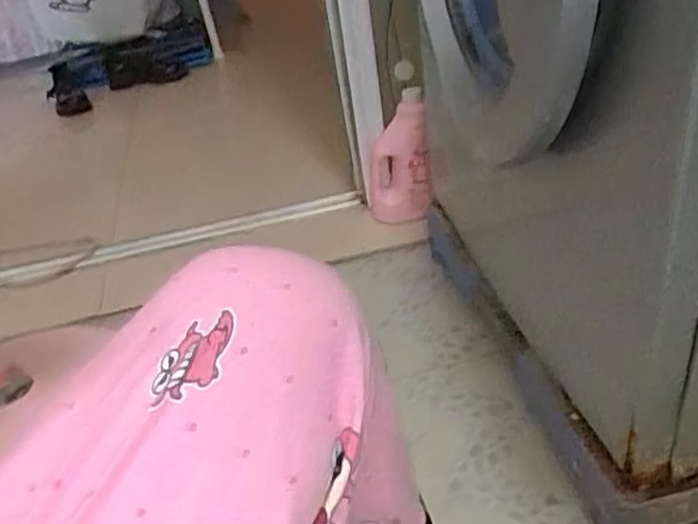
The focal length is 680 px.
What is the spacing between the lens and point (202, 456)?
0.28 meters

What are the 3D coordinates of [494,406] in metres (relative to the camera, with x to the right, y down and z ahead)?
(0.174, 0.173, 0.808)

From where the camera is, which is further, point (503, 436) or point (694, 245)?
point (503, 436)

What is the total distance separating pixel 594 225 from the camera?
1.09 m

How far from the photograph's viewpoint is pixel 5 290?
1.15 metres

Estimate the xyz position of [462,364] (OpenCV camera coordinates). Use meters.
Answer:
(0.147, 0.133, 0.880)

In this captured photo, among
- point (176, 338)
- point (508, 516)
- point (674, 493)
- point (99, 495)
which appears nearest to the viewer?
point (99, 495)

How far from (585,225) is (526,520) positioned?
568mm

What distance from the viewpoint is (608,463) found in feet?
2.04

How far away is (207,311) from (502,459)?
0.54 m

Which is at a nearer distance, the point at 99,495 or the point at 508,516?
the point at 99,495

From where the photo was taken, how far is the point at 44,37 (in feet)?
6.57

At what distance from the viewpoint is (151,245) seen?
1.20 metres

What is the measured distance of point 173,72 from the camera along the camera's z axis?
2.08 metres

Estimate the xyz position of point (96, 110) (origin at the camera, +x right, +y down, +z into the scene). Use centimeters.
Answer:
(-67.5, -40.5, 186.9)

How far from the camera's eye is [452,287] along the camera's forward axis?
38.89 inches

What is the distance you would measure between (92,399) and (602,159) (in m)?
0.91

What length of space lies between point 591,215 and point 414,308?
33.9 centimetres

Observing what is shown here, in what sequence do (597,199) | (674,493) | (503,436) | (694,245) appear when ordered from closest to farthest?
(694,245) < (674,493) < (503,436) < (597,199)

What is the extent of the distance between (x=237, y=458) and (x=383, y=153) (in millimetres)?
946

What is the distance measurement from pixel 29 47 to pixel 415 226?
4.789ft

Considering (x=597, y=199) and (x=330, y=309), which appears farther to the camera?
(x=597, y=199)

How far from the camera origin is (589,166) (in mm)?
1042
